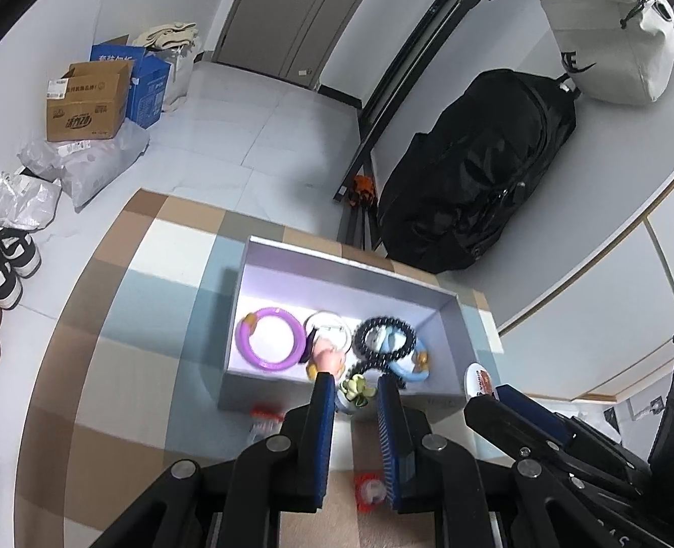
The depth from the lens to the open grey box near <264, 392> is 16 centimeters.
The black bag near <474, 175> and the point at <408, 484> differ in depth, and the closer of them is the point at <408, 484>.
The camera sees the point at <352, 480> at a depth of 18 centimeters.
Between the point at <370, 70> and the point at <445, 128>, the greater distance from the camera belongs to the point at <370, 70>.
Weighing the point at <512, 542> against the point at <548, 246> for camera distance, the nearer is the point at <512, 542>.
